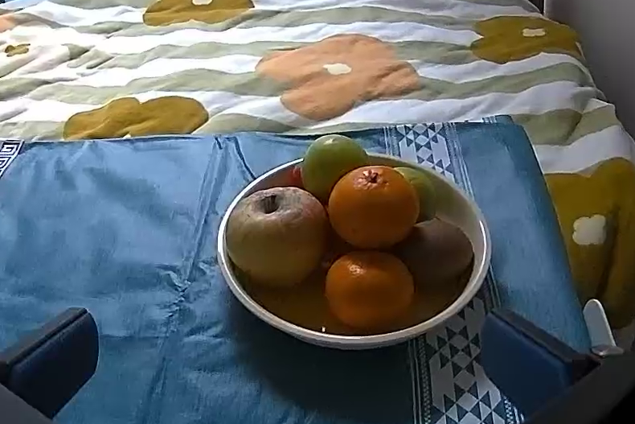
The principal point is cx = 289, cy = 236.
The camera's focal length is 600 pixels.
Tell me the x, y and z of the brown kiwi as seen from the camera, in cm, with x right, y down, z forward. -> (11.1, 5.4, 40.7)
